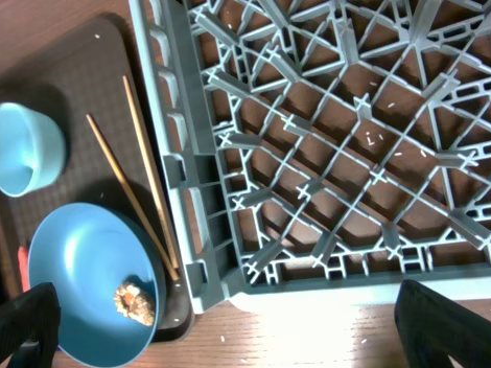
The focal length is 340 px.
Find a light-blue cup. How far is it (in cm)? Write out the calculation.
Pixel: (8, 146)
Edges: (25, 107), (25, 193)
Apparent span = 193 - 107 = 86 px
Actual span ≈ 11.1 cm
Depth = focal length × actual span / apparent span = 340 × 11.1 / 86 = 43.9 cm
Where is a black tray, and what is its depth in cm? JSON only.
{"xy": [64, 83], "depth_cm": 45.4}
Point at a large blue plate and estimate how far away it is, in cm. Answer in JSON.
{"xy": [92, 252], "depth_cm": 45.5}
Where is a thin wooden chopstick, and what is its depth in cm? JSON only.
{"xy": [113, 162], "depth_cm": 42.6}
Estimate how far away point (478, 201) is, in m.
0.280
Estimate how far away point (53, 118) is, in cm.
46.6
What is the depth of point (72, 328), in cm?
44.0
